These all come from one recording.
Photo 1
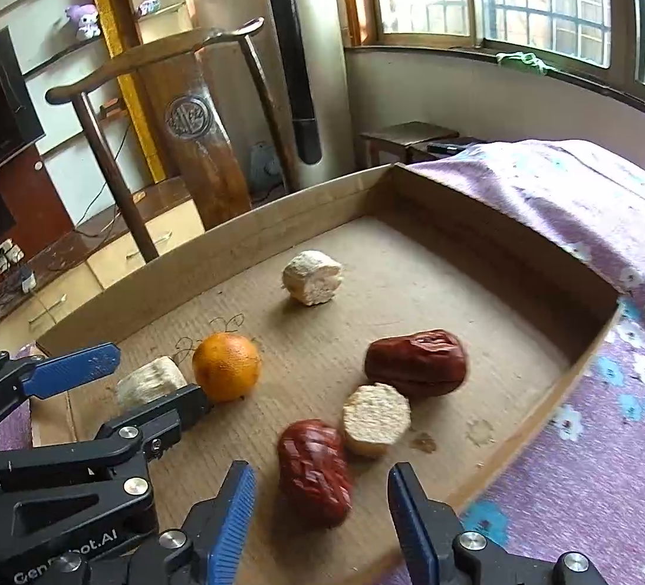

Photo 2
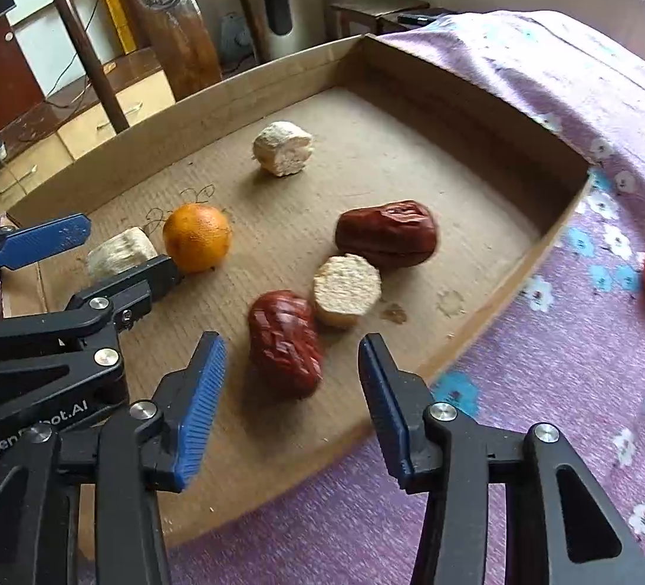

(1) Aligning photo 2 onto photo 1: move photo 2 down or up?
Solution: Down.
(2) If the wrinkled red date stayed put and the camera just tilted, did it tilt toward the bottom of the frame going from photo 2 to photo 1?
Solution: No.
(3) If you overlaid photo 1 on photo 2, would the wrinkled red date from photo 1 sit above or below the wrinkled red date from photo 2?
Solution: Below.
